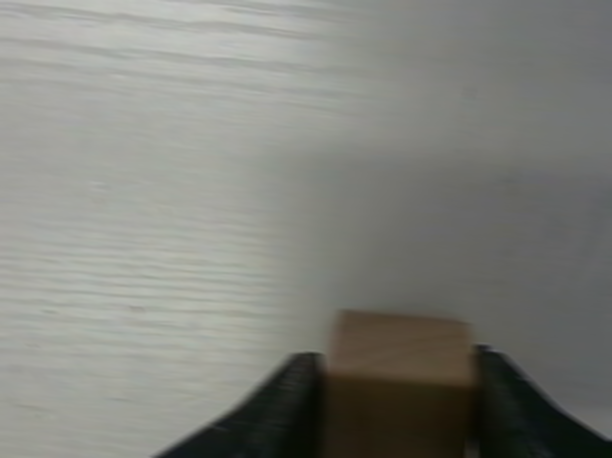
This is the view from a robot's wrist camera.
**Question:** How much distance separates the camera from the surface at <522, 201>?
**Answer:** 14.7cm.

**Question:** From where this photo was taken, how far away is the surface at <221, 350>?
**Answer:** Roughly 16.4cm from the viewpoint.

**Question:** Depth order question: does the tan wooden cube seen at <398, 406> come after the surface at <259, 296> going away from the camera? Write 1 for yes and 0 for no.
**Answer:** 0

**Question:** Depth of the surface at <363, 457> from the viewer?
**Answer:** About 13.1cm.

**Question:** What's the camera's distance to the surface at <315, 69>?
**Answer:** About 14.5cm.

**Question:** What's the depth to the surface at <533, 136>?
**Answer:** I'd say 14.3cm.

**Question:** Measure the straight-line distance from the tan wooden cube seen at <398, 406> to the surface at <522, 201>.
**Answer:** Estimated: 5.2cm.

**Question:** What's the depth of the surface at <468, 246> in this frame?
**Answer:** Estimated at 15.1cm.

